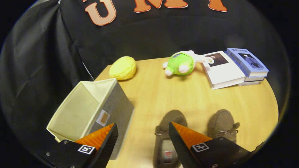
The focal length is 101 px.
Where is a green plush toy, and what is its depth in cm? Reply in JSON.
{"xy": [181, 64], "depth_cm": 38.2}
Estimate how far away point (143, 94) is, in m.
0.444
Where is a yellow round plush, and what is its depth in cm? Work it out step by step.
Location: (123, 67)
Edge pixels: (109, 68), (136, 68)
Apparent size = 136 - 109 = 27 px
Physical size: about 15.0 cm
Depth = focal length * physical size / apparent size = 101 * 15.0 / 27 = 56.1 cm
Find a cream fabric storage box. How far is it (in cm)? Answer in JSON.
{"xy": [88, 107], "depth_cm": 36.9}
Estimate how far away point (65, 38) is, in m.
0.678
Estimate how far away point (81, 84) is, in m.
0.349
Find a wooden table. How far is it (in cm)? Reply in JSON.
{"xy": [183, 97], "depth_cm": 36.6}
